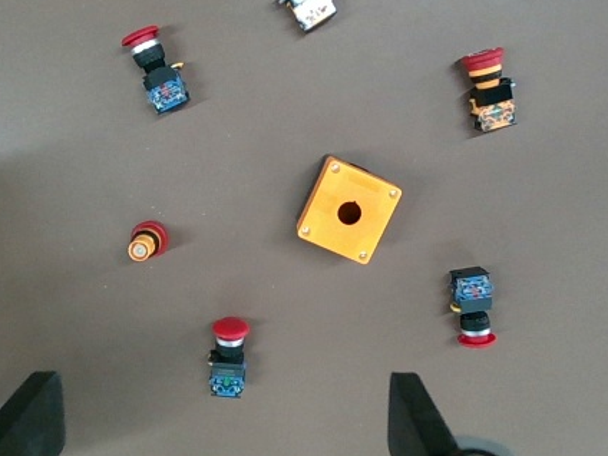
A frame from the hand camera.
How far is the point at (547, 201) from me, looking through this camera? 58.1 cm
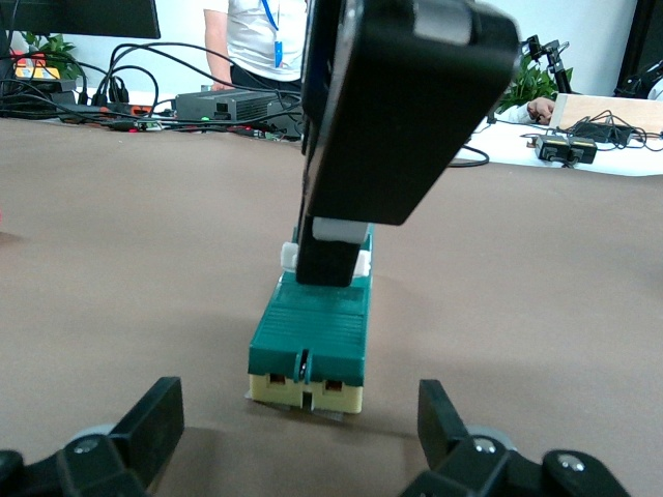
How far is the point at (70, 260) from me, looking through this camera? 25.3 cm
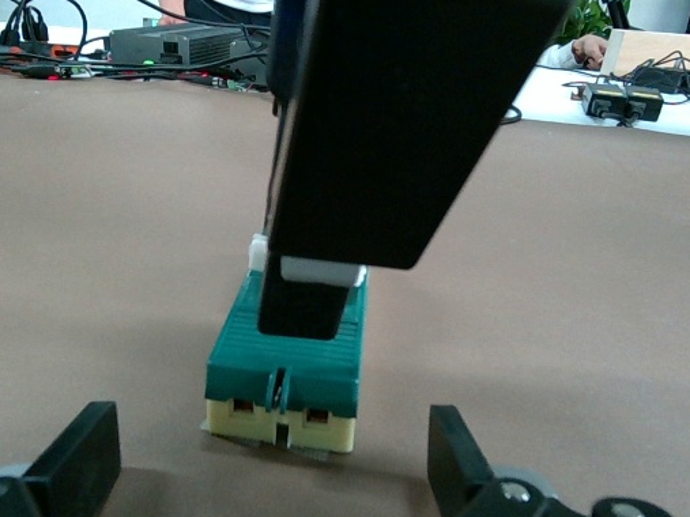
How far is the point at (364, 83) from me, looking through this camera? 7.7 cm
